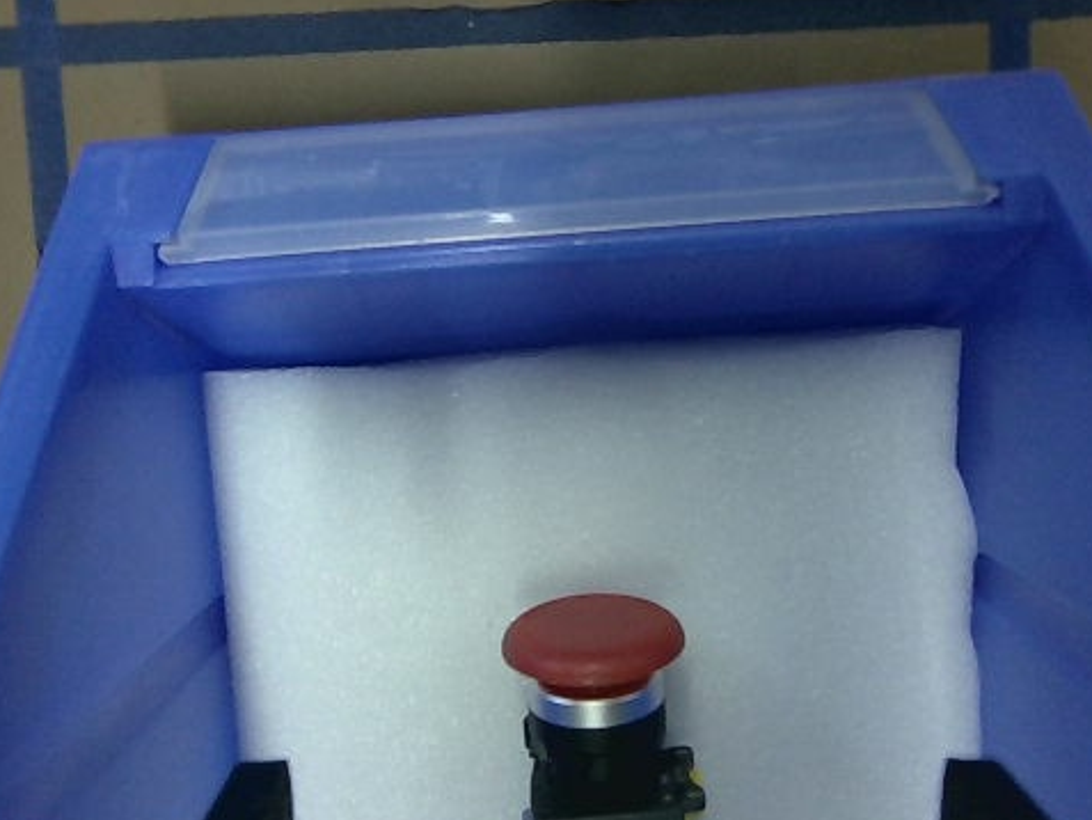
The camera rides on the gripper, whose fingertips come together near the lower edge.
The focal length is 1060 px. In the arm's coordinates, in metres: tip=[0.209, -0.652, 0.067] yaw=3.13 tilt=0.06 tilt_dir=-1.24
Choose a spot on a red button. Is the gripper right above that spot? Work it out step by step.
Red button: pixel (591, 647)
Where the gripper would land: (614, 681)
Error right in the picture: about -0.005 m
Error up in the picture: about 0.005 m
Picture right, in the arm's axes = (cos(yaw), sin(yaw)) = (cos(3.13), sin(3.13)) = (-1.000, 0.012)
Picture up, in the arm's axes = (-sin(yaw), cos(yaw)) = (-0.012, -1.000)
Move = error right * picture right + error up * picture up = -0.005 * (-1.000, 0.012) + 0.005 * (-0.012, -1.000) = (0.005, -0.005) m
Goal = tip + move = (0.209, -0.652) + (0.005, -0.005) = (0.214, -0.657) m
Length of the move = sqrt(0.005^2 + (-0.005)^2) = 0.007 m
Lined up (within 0.02 m)? 0.007 < 0.02, so yes
